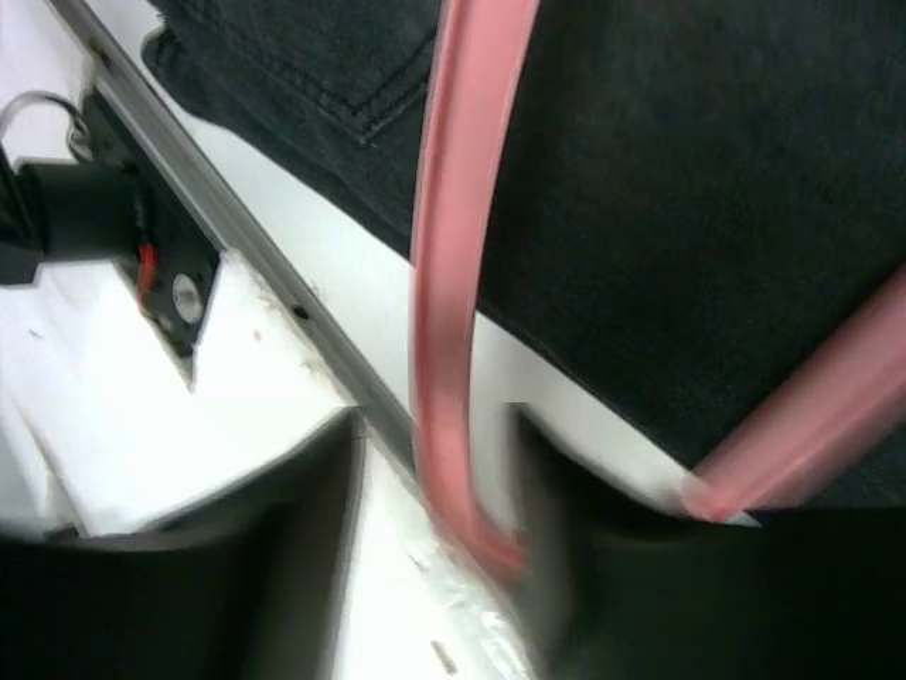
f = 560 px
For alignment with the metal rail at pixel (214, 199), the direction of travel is left.
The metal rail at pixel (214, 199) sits thirty-one centimetres from the camera.
